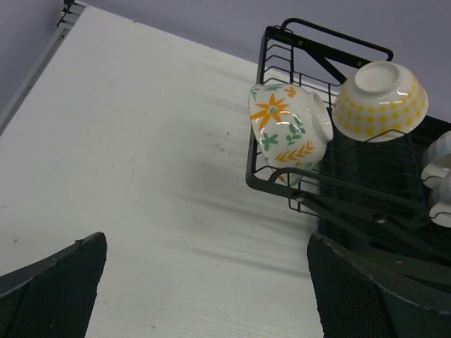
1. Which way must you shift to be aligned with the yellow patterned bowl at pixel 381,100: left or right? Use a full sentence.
Relative to the gripper, the yellow patterned bowl at pixel 381,100 is on the right.
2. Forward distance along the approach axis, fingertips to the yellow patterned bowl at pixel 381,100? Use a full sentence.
In the pointing direction, the distance still to close between the jaws and the yellow patterned bowl at pixel 381,100 is 279 millimetres.
